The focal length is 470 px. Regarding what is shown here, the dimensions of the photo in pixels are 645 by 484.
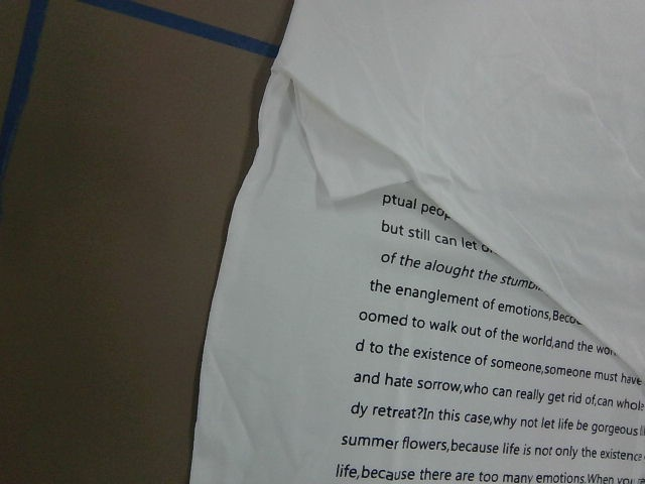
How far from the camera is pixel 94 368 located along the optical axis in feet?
0.95

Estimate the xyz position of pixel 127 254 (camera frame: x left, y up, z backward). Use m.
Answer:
(0.124, -0.006, -0.298)

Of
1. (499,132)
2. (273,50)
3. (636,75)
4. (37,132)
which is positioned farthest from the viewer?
(636,75)

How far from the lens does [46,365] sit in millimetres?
282

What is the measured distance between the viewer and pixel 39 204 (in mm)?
284

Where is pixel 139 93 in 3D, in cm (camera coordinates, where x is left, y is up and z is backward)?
(11.9, 9.8, -30.3)

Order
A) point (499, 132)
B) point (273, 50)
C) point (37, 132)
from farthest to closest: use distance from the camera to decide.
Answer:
1. point (499, 132)
2. point (273, 50)
3. point (37, 132)

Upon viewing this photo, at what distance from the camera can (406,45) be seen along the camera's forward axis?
1.189 ft

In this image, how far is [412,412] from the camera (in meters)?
0.35

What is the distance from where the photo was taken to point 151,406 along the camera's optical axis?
11.79 inches

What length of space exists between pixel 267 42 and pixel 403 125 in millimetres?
116

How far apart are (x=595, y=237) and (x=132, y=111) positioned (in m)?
0.39

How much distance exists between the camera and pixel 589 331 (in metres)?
0.41

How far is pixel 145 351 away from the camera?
0.30 m

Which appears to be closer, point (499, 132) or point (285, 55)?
point (285, 55)

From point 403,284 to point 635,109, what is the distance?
0.29 metres

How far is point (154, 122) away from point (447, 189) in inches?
8.66

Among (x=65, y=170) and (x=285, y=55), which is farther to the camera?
(x=285, y=55)

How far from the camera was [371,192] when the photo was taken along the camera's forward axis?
349 mm

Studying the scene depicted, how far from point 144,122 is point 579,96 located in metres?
0.36

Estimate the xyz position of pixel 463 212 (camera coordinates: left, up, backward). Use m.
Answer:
(-0.111, 0.026, -0.371)

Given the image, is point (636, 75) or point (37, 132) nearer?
point (37, 132)

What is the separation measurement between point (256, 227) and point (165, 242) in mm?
60
